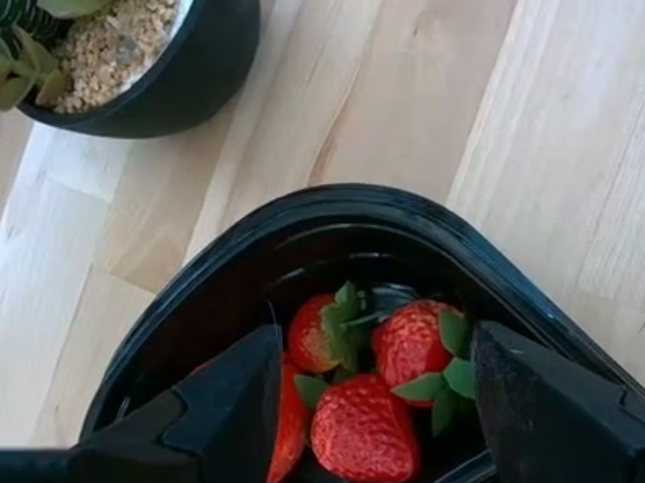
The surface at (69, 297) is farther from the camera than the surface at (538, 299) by 10.8 cm.
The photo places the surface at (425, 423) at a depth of 15.2 cm.
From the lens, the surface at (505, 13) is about 18.6 cm away.
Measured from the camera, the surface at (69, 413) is 22.7 cm away.
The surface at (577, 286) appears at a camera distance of 16.4 cm.
